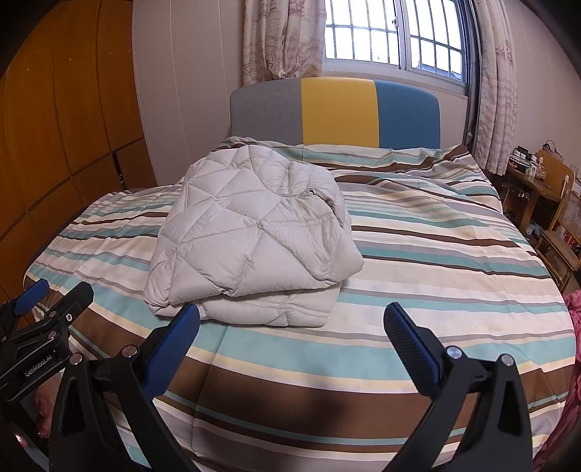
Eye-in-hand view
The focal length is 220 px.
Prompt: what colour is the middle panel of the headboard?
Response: yellow

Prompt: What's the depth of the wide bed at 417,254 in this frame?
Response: approx. 34.6 centimetres

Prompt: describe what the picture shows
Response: A bedroom where black robot grippers face a striped bed with a puffy, light-coloured quilted item lying on it, with a curtained window behind and a wooden desk and chair on the right.

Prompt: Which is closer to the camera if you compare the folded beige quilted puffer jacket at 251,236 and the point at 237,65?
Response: the folded beige quilted puffer jacket at 251,236

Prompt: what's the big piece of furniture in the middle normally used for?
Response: sleeping or resting

